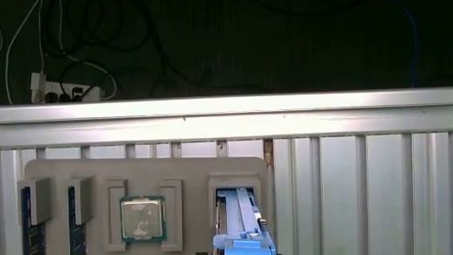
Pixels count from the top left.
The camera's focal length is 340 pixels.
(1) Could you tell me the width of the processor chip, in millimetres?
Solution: 35 mm.
